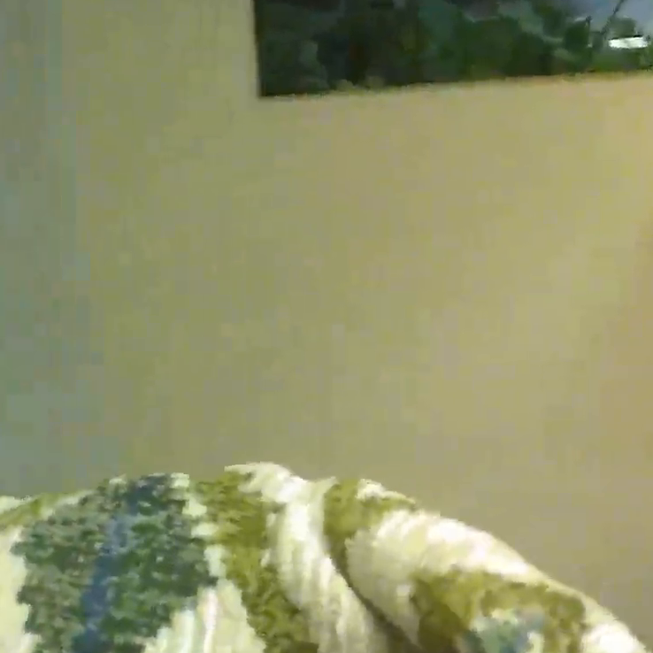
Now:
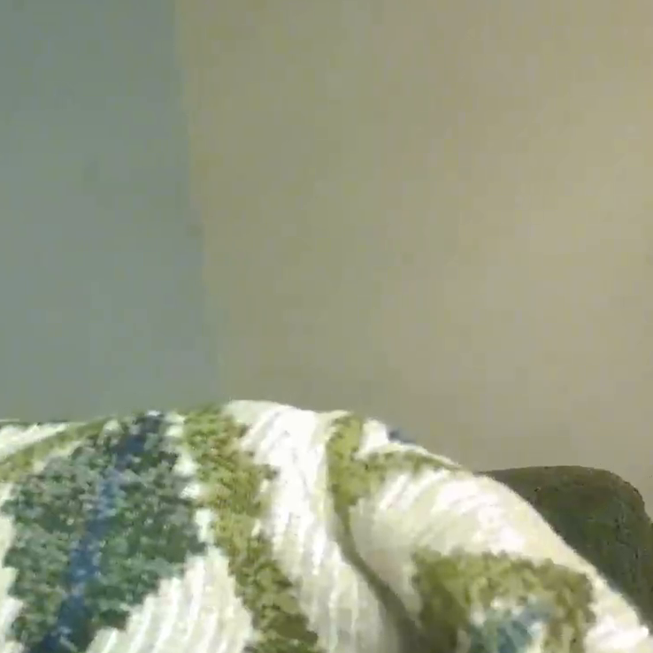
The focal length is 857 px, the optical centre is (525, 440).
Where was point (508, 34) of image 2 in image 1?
[420, 159]
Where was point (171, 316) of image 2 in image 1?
[72, 445]
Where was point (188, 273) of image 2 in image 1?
[91, 401]
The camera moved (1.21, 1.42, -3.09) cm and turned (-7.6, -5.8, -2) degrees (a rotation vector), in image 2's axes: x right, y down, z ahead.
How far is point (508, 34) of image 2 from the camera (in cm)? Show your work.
In image 1: (420, 159)
Lens distortion: too large to triangulate
Estimated depth ~ 120.9 cm
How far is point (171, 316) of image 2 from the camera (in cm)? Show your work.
In image 1: (72, 445)
Lens distortion: too large to triangulate
Estimated depth ~ 142.5 cm
